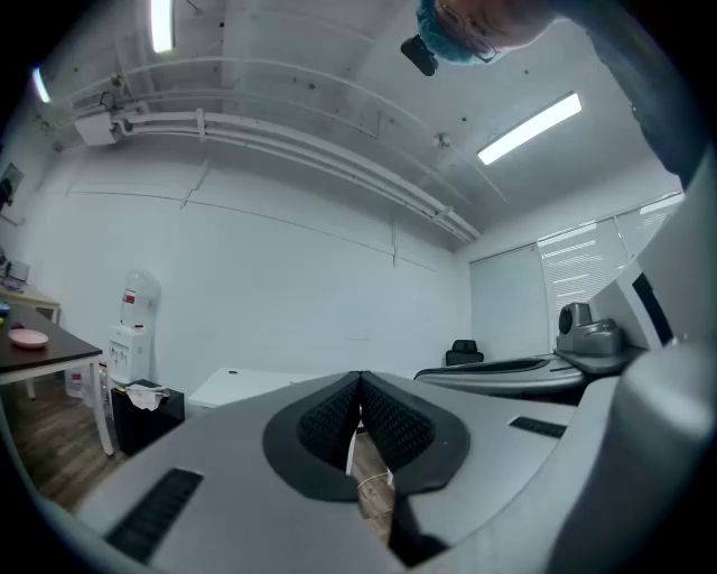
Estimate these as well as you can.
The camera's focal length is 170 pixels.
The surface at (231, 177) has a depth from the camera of 139 centimetres.
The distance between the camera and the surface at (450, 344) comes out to 239 centimetres.
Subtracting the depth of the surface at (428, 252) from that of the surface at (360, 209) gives -44 centimetres.
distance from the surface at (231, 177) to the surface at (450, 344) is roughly 365 centimetres
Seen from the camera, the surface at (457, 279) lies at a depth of 268 centimetres.
